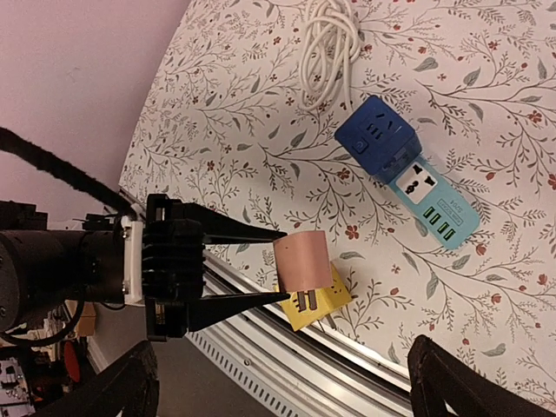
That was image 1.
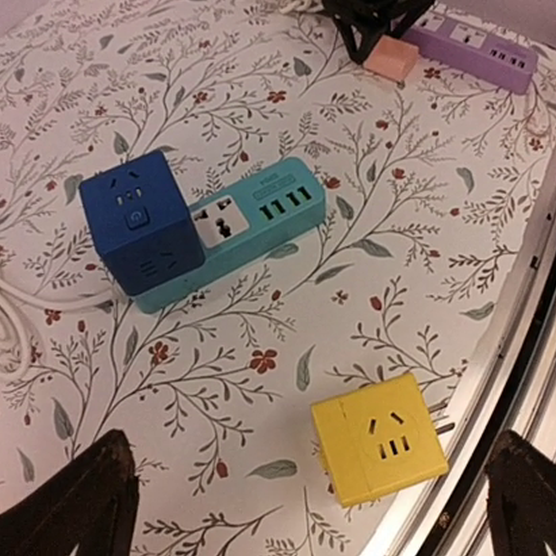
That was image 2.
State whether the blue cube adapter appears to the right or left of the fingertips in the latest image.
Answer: Left
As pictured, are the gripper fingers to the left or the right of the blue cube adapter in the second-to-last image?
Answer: Left
